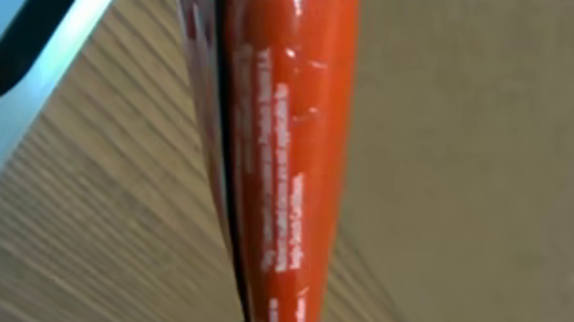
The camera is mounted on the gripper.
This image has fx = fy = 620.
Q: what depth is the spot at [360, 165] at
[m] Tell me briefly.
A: Maybe 0.291 meters.
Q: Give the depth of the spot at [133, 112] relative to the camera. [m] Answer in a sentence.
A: It's about 0.205 meters away.
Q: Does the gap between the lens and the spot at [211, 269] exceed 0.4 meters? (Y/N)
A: N
